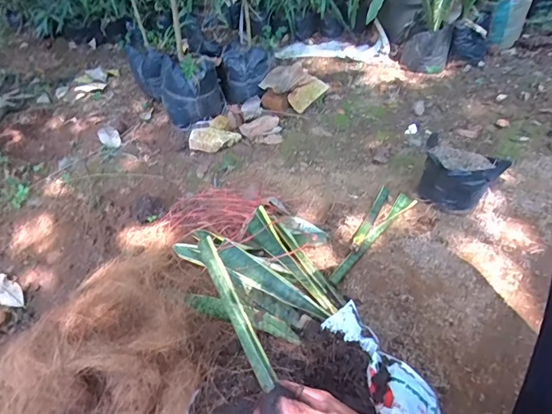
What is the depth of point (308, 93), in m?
1.286
